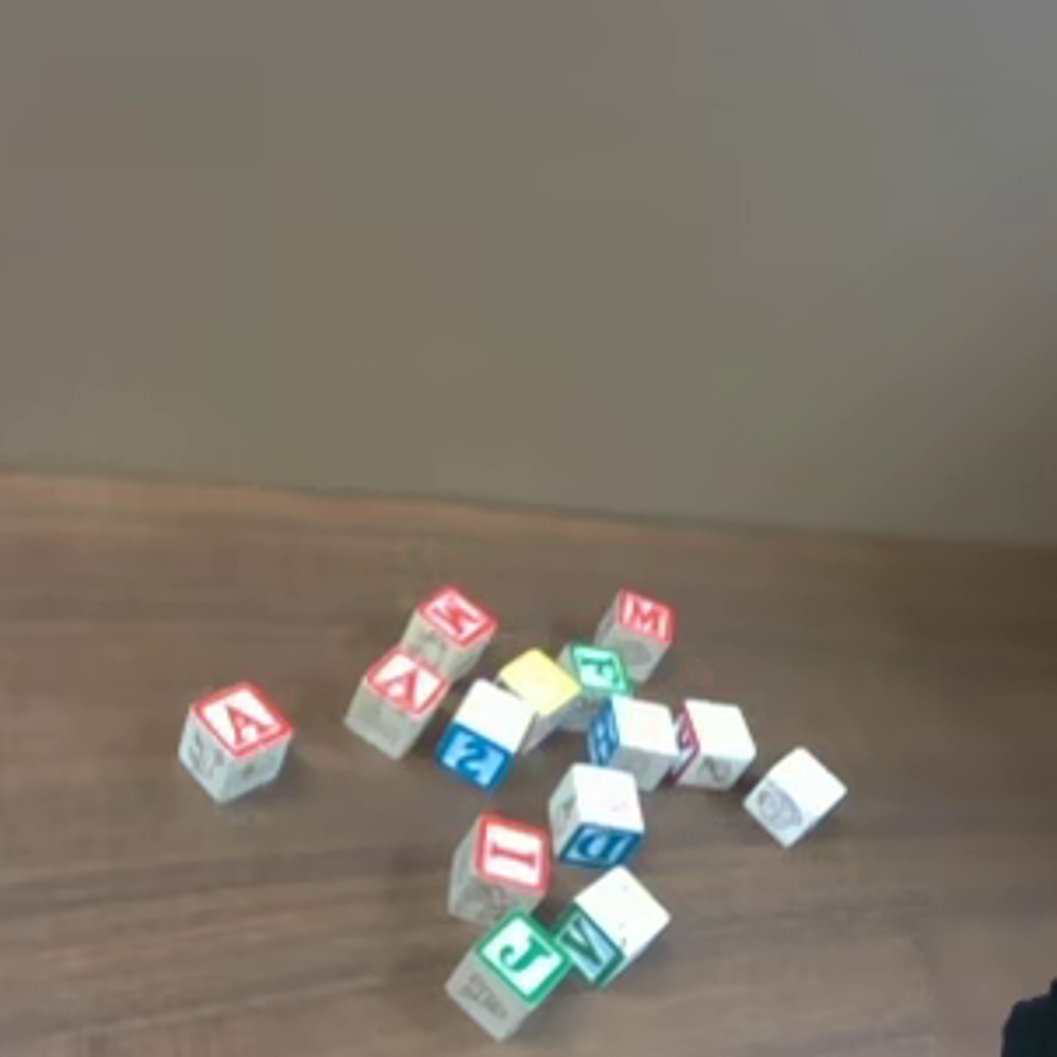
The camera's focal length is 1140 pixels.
[request] 95mm wide hole, the cube at (x=232, y=750) pass or not
[reply] Yes.
